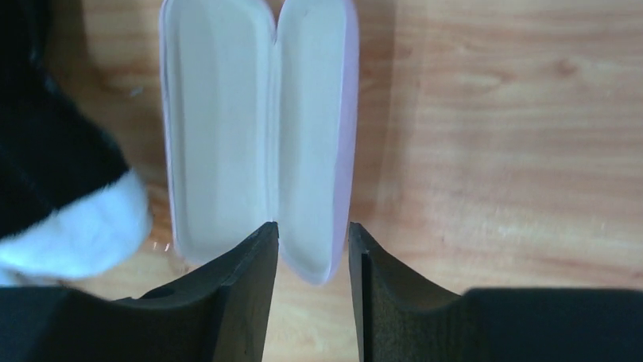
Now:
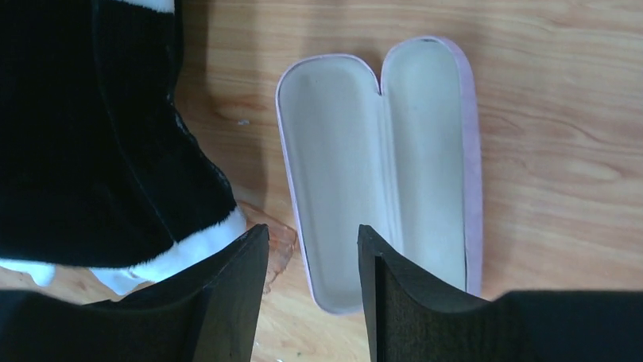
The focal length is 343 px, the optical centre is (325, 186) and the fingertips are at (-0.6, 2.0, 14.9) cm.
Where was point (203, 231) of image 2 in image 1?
[89, 197]
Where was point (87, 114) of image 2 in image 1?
out of view
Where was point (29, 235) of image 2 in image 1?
out of view
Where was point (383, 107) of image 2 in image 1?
[275, 58]
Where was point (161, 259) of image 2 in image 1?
[38, 232]
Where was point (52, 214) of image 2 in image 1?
out of view
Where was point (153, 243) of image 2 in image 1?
[22, 212]
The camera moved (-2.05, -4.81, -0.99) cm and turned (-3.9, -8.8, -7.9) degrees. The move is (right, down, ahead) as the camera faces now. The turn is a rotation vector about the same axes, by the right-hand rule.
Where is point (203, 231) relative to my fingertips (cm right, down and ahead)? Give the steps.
Match in image 1: (89, 197)
Lens distortion: small
Corrected for the turn = (89, 197) rotated by (3.9, 8.8, 7.9) degrees = (161, 147)
Shift in y = 147 − 231 = -84 px
Pixels from centre = 147 − 186 = -39 px
Depth = (focal length × move down − pixels from centre × move ahead) ÷ shift = (343 × (-4.81) − (-39) × (-0.99)) ÷ (-84) = (-1649.83 − 38.61) ÷ (-84) = -1688.44 ÷ (-84) = 20.1 cm
Right of the camera = (x − centre x) × depth ÷ focal length = (203 − 325) × 20.1 ÷ 343 = -7.1 cm
Down from the camera = (y − centre y) × depth ÷ focal length = (231 − 186) × 20.1 ÷ 343 = 2.6 cm
From the fingertips = (right, down, depth) − fingertips = (-7.1, 2.6, 20.1) − (-0.6, 2.0, 14.9) = (-6.5, 0.6, 5.2) cm
Between the fingers? no
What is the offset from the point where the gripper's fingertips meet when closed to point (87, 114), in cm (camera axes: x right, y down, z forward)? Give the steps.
Match in image 1: out of view, so can't triangulate
Estimated depth ≈ 16.9 cm
Right of the camera ≈ -11.9 cm
Down from the camera ≈ -3.6 cm
From the fingertips = (right, down, depth) − fingertips = (-11.9, -3.6, 16.9) − (-0.6, 2.0, 14.9) = (-11.3, -5.6, 2.0) cm
Between the fingers? no
